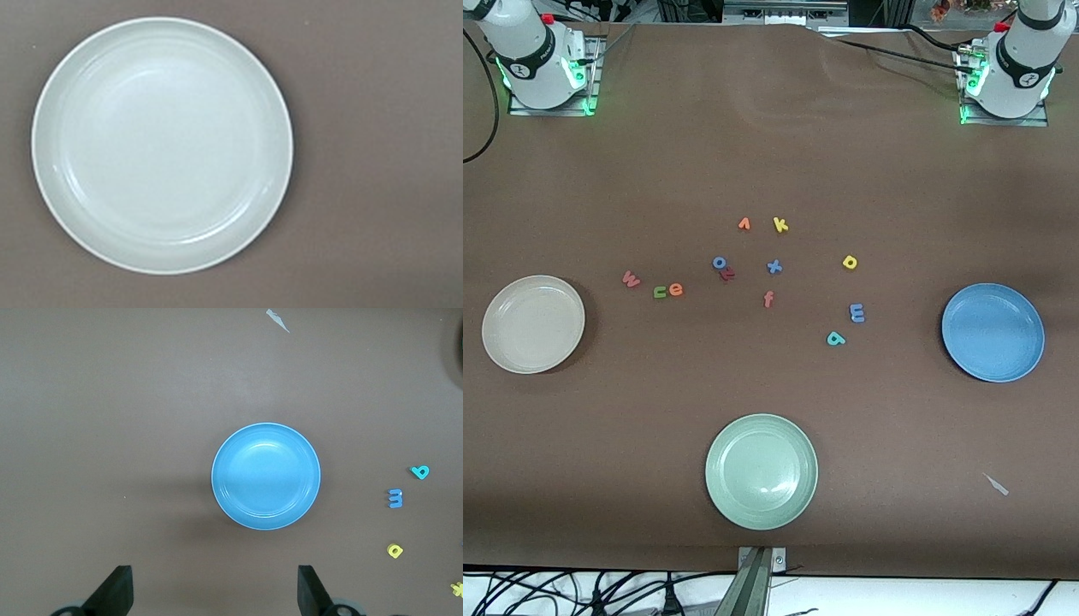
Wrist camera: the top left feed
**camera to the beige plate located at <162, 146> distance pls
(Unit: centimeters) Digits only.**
53.5

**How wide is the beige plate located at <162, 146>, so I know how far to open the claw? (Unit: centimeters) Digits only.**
19.8

